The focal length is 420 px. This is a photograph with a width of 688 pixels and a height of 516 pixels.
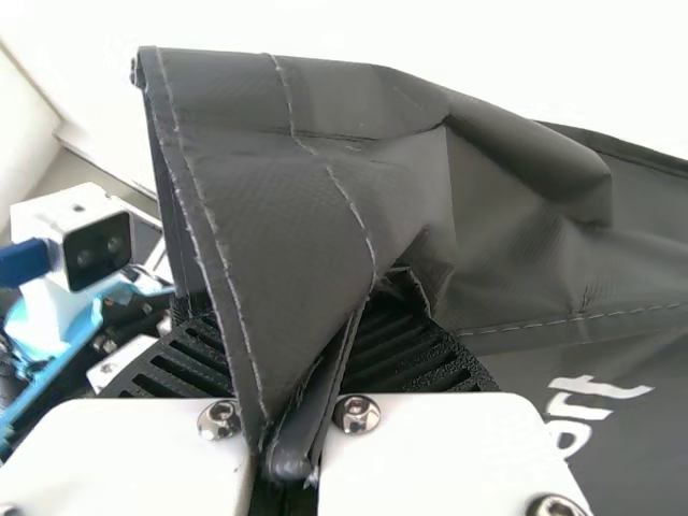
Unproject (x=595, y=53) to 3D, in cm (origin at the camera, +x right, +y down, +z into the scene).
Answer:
(27.8, -22.7, 46.5)

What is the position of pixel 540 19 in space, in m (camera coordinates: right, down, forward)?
(0.219, -0.267, 0.469)

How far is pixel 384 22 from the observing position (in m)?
0.582

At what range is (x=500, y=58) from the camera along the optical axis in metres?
0.526

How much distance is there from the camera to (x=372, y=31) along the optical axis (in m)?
0.603

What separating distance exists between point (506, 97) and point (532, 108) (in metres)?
0.037

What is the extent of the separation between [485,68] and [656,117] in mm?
209

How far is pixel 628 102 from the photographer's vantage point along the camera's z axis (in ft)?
1.611

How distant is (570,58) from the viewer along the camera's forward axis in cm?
48.1

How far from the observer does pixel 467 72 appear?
0.571 metres

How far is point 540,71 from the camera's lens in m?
0.512

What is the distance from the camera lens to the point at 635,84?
0.471 m

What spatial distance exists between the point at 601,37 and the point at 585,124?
120mm

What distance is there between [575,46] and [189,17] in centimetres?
63.9

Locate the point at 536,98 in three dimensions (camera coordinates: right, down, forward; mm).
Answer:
(252, -209, 550)

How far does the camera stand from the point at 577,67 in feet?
1.588
